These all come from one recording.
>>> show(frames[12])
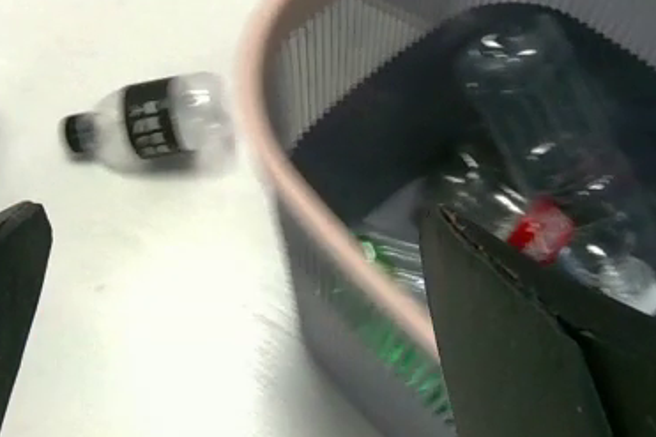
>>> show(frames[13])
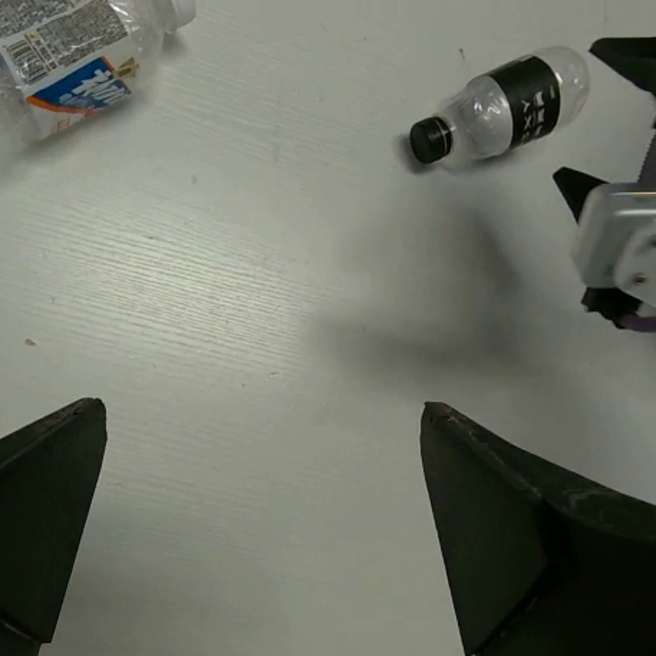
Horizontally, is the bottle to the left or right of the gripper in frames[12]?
Left

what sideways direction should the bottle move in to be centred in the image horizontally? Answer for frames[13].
Left

